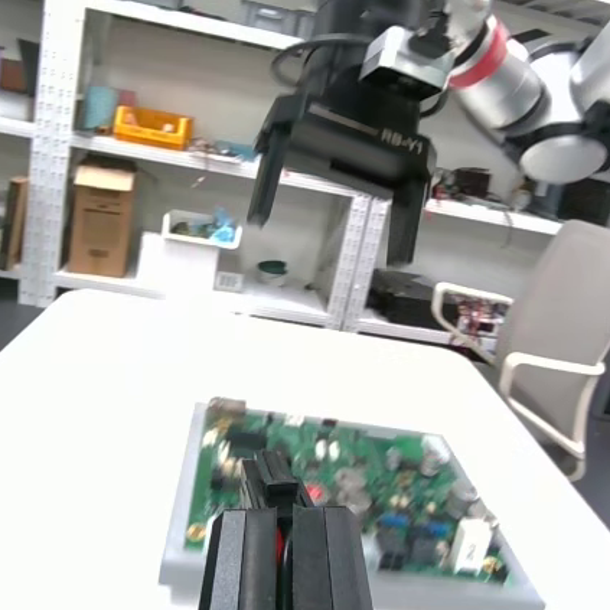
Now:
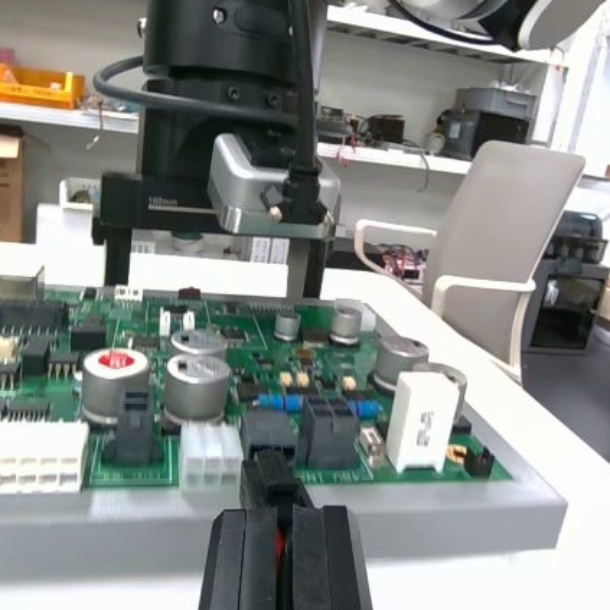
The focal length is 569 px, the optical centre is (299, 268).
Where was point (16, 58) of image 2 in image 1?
[136, 100]
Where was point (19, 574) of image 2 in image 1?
hidden
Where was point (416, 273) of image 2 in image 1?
[490, 326]
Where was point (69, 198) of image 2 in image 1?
[171, 229]
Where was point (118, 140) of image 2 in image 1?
[220, 180]
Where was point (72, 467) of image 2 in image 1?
hidden
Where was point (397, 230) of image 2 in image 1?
[473, 293]
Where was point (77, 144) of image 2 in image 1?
[181, 180]
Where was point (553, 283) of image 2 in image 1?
out of view
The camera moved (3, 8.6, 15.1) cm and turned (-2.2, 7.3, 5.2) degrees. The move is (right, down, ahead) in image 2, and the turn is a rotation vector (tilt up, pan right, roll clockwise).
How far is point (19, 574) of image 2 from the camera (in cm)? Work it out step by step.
Same point in image 1: hidden, so can't triangulate
Depth ≈ 12.9 cm
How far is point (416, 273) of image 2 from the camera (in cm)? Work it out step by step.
Same point in image 1: (490, 326)
Lens distortion: small
With the camera's turn undone = (490, 326) rotated by (2.2, -7.3, -5.2) degrees = (415, 289)
Disparity in y = 289 - 273 = 16 px
Pixels from centre = 289 - 268 = 21 px
Depth = (focal length × move down - pixels from centre × move ahead) / disparity = (569 × 8.6 - 21 × 15.1) / 16 = (4893.4 - 317.1) / 16 = 4576.3 / 16 = 286.0 cm
